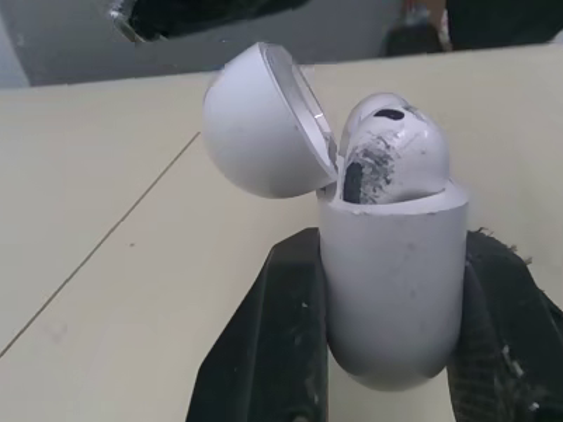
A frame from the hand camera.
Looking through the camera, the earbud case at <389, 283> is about 7 centimetres away.
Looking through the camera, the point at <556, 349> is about 6 centimetres away.
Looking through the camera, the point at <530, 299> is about 7 centimetres away.
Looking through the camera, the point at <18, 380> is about 26 centimetres away.
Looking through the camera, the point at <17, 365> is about 26 centimetres away.
